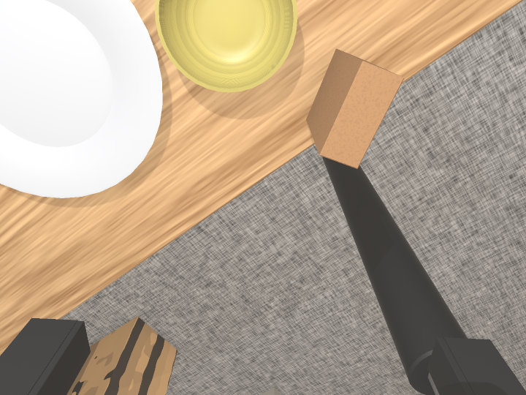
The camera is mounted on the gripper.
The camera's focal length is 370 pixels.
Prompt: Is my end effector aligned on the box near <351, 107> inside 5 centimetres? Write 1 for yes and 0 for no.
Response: 0

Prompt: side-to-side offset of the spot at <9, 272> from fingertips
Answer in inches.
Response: About 11.6 inches left.

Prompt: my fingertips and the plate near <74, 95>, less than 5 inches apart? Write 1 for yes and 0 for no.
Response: 0

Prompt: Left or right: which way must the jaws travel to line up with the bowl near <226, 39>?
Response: Left!

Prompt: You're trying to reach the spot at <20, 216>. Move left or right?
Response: Left.

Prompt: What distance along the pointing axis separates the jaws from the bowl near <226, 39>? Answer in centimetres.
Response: Roughly 24.9 centimetres ahead of the tips.

